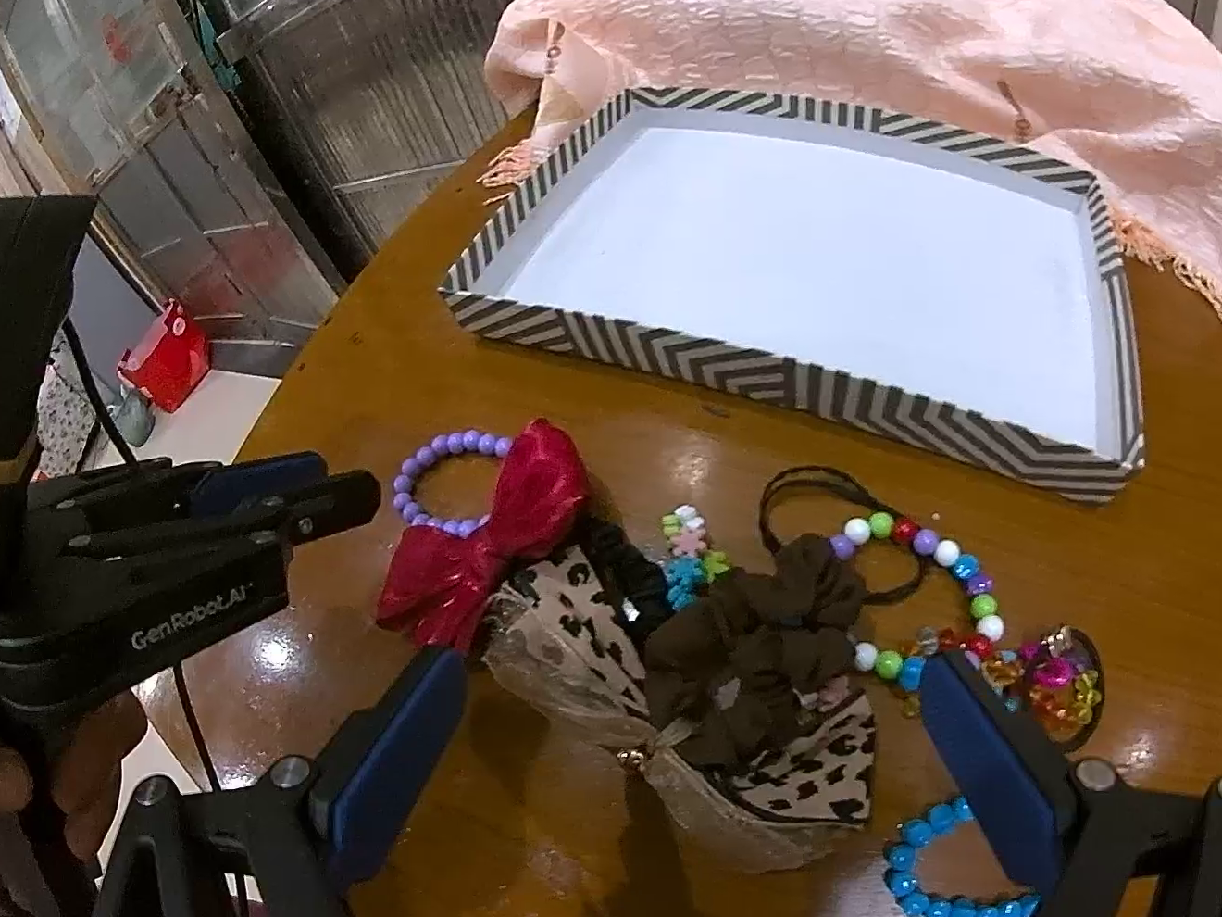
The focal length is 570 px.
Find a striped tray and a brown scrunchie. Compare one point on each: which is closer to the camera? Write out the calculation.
Striped tray: at (916, 282), depth ≈ 26.1 cm
Brown scrunchie: at (771, 636), depth ≈ 16.5 cm
Compare the depths: 16.5 < 26.1
Closer: brown scrunchie
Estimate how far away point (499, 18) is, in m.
0.582
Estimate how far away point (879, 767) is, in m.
0.167
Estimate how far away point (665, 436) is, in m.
0.240
